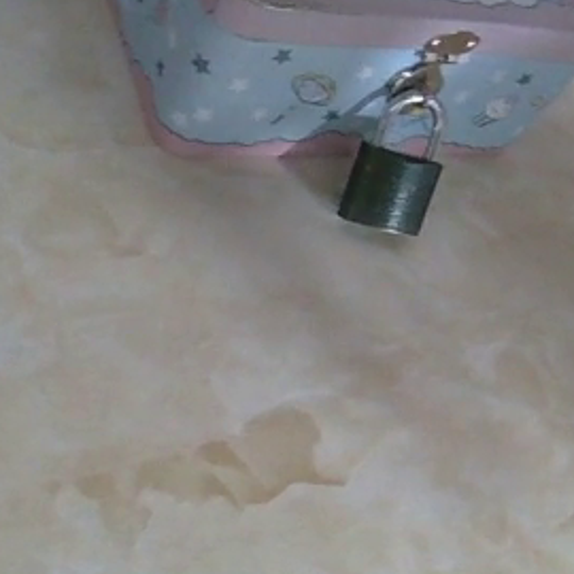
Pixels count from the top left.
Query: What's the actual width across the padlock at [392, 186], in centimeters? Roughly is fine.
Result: 3 cm
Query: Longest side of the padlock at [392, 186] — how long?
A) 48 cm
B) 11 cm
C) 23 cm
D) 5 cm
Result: D
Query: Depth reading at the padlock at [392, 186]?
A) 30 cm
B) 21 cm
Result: A
